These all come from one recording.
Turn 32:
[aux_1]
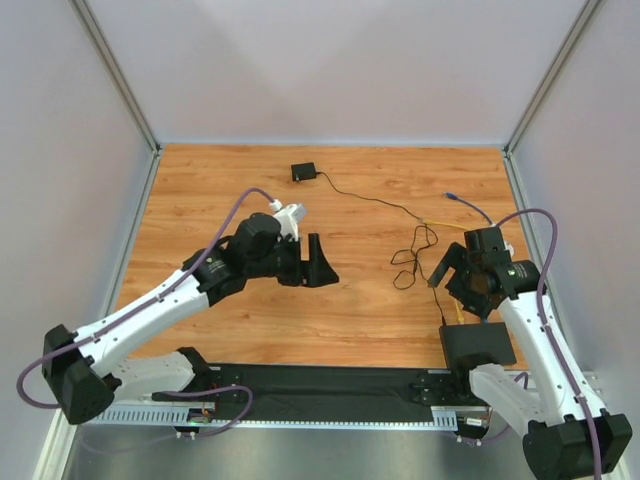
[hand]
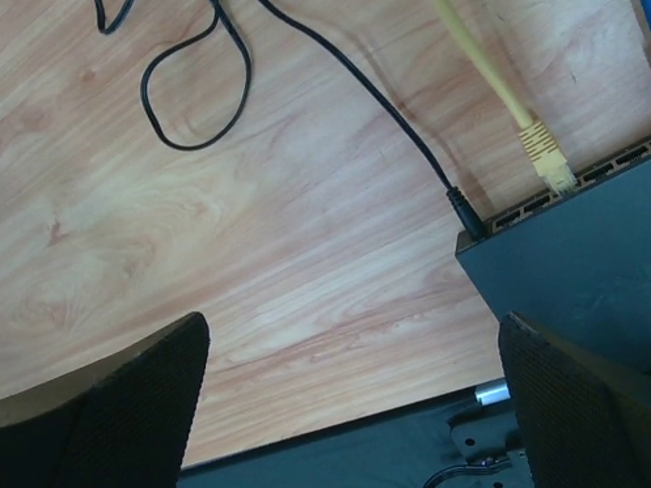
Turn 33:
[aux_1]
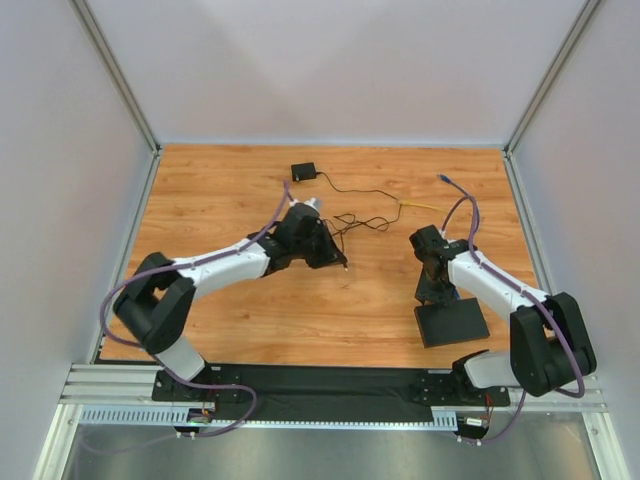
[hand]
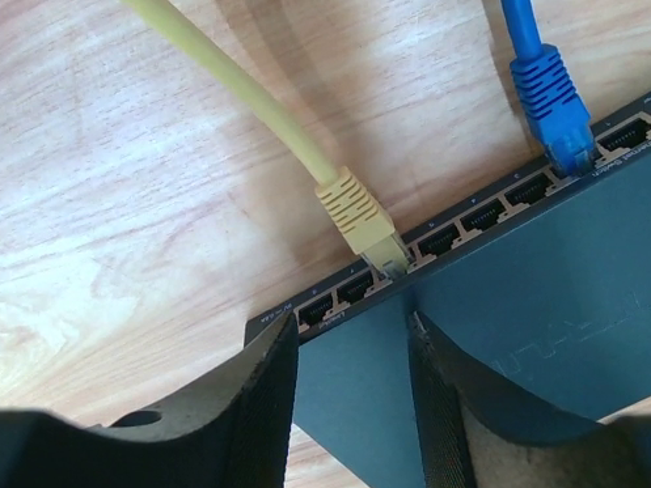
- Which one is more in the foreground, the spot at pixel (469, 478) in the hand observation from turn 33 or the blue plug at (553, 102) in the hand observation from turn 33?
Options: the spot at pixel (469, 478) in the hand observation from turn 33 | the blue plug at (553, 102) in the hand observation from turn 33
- the spot at pixel (469, 478) in the hand observation from turn 33
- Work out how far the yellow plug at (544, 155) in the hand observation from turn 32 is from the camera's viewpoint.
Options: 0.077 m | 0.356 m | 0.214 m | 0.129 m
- 0.214 m
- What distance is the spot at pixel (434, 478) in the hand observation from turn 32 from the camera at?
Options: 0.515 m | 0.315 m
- 0.315 m
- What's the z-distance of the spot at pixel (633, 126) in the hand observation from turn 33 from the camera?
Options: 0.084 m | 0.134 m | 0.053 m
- 0.134 m
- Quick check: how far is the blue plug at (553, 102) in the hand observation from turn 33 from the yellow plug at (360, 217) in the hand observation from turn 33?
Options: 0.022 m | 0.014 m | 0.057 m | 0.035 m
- 0.057 m
